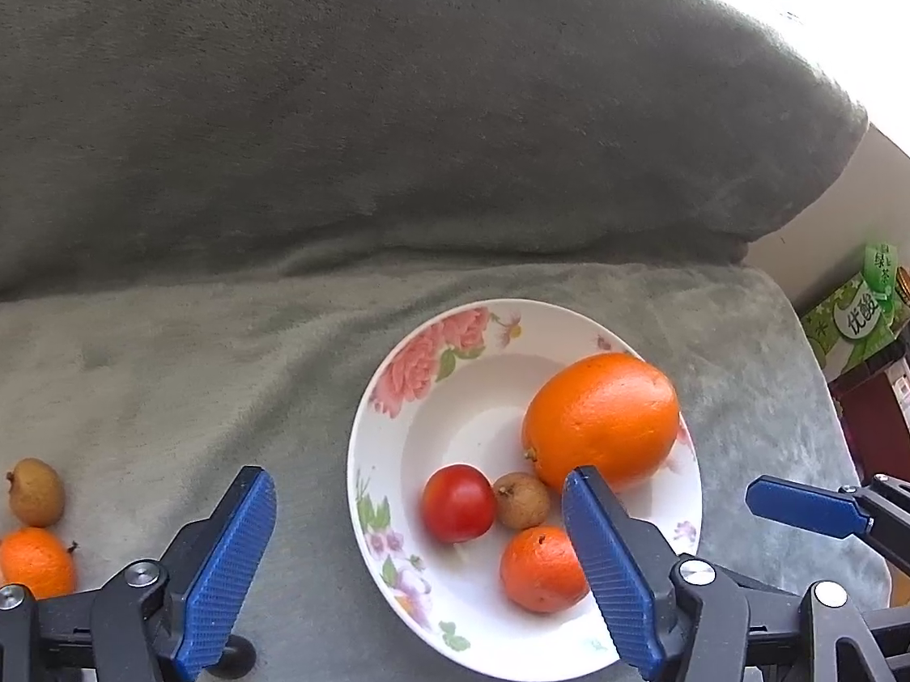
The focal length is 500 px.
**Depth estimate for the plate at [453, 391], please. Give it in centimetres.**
Roughly 23.3 cm from the viewpoint.

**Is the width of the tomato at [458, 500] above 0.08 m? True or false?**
false

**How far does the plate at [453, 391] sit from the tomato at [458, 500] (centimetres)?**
Roughly 5.7 cm in a straight line.

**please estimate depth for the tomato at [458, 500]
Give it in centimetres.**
It's about 19.2 cm away.

